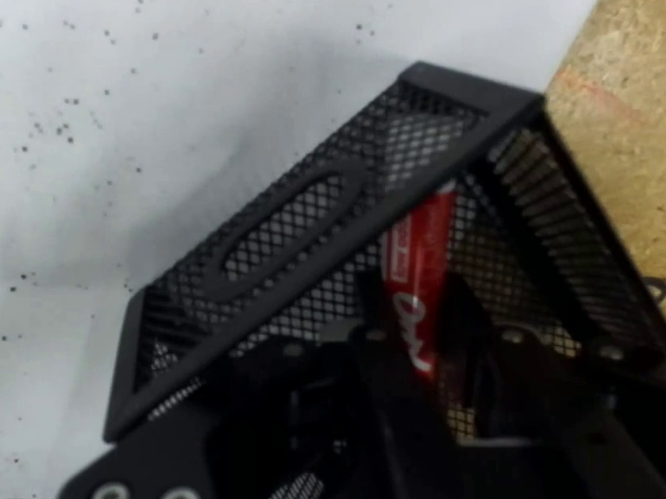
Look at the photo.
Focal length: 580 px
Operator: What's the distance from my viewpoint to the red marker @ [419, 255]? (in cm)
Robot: Approximately 14.2cm.
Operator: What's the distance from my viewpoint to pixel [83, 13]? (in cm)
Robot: Approximately 12.5cm.
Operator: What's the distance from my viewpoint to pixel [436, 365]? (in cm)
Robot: Approximately 15.5cm.
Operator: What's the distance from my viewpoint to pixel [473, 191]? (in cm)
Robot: Approximately 15.9cm.
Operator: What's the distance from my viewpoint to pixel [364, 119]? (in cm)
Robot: Approximately 14.0cm.
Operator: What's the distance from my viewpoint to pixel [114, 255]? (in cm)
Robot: Approximately 14.7cm.
